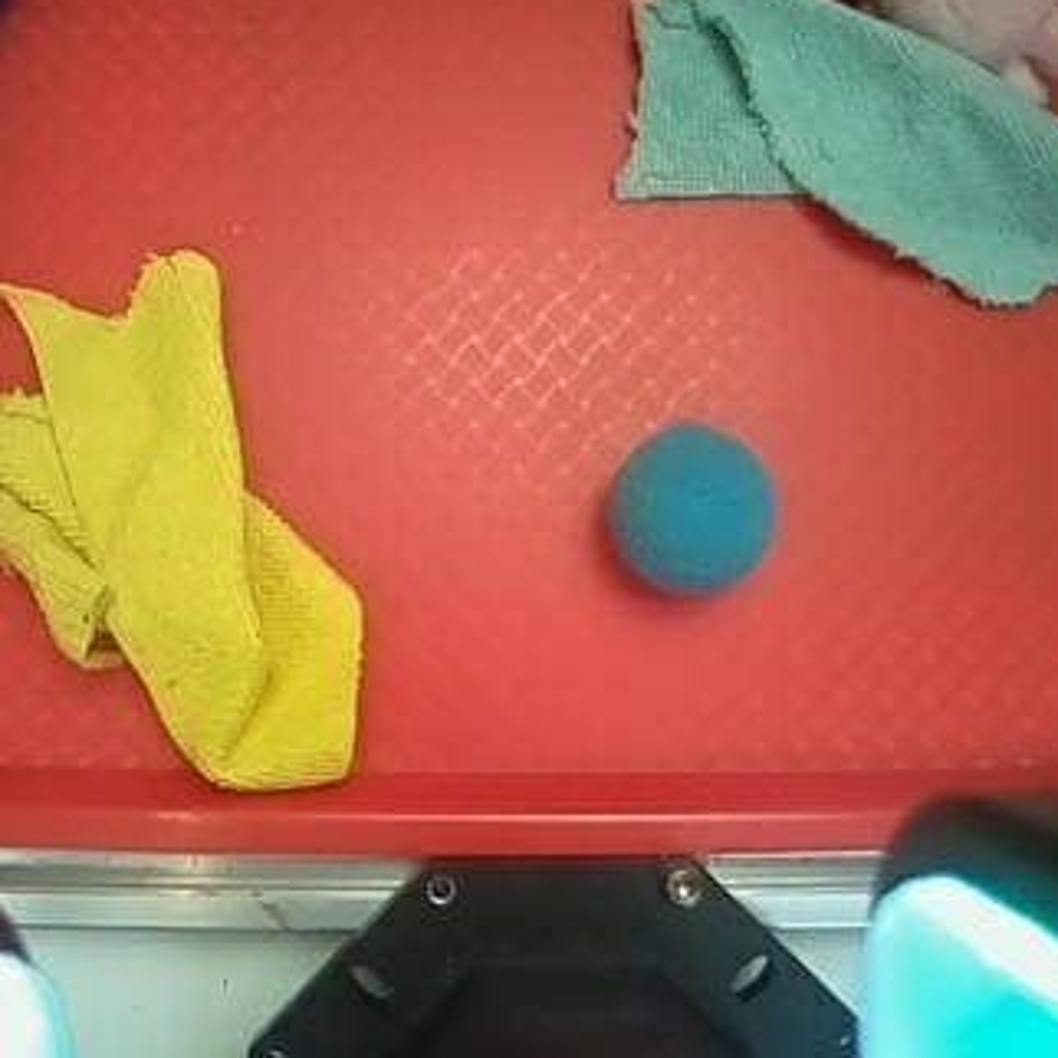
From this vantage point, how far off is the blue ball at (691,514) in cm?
25.0 cm
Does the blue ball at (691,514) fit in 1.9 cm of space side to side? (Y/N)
N
